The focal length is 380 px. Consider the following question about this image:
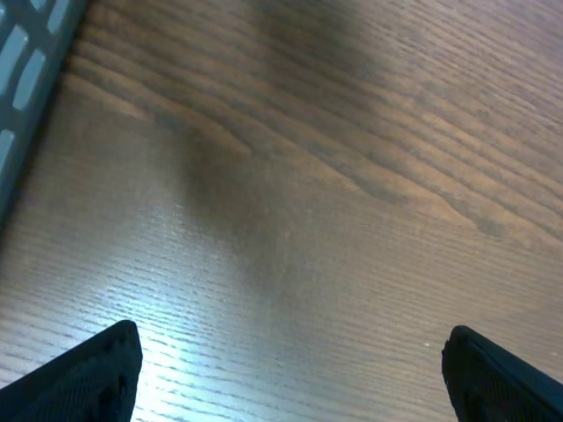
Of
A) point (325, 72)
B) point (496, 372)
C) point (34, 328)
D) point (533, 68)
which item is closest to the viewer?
point (496, 372)

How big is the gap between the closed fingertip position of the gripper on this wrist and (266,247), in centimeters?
14.0

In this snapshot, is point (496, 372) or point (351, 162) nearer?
point (496, 372)

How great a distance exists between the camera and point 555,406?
0.186ft

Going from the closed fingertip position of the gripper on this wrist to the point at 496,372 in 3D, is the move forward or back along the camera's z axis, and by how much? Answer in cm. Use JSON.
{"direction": "back", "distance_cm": 2.5}

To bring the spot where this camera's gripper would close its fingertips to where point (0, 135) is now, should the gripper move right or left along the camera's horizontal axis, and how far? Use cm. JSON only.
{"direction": "left", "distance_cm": 11.5}

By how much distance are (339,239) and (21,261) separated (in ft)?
0.600

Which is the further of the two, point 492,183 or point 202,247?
point 492,183

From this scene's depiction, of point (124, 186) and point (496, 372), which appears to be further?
point (124, 186)

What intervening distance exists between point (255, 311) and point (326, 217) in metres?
0.073

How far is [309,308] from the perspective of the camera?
23.8 centimetres

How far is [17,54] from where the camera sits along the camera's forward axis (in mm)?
145

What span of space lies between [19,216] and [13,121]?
72mm

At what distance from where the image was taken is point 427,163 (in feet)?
0.834

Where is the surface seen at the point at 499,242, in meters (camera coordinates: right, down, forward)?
(0.153, 0.022, 0.263)

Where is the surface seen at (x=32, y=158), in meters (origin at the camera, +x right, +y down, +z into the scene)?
(-0.138, -0.029, 0.212)

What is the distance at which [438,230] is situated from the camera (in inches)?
10.03

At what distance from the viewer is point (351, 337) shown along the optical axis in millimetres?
243

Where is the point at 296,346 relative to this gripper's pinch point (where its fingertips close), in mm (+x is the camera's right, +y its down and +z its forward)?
(8, 50, 141)

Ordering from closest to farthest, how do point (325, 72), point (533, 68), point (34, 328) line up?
point (34, 328)
point (325, 72)
point (533, 68)

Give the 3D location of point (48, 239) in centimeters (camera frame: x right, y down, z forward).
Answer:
(-12.9, 1.6, 21.3)

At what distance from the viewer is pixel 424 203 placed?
9.97 inches

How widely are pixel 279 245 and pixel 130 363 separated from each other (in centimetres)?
14.3

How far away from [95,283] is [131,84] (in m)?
0.116

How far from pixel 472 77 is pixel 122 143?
0.768 feet

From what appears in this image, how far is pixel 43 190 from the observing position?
21.3 centimetres

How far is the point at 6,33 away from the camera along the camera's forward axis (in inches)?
5.24
